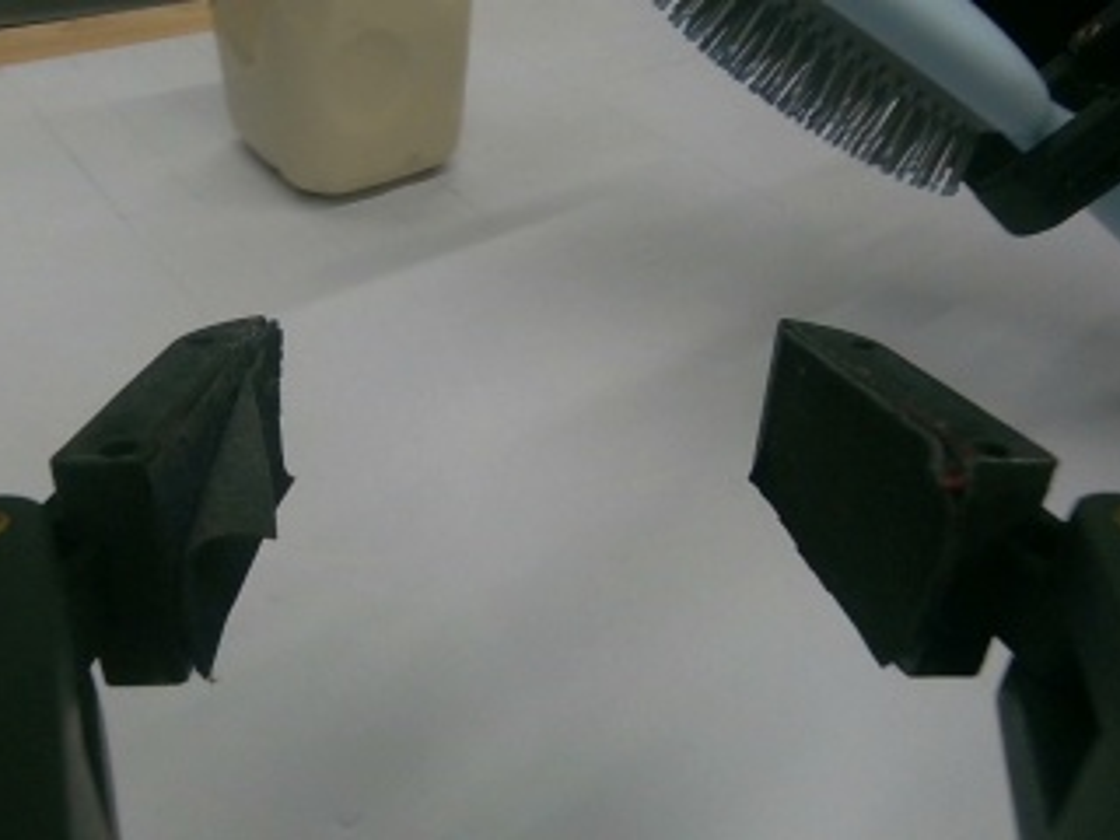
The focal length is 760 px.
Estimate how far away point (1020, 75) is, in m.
0.204
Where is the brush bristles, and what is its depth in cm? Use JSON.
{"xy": [838, 82], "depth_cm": 21.0}
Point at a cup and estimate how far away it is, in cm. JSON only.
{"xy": [344, 89], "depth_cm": 26.9}
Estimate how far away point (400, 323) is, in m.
0.261
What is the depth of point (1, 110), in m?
0.336
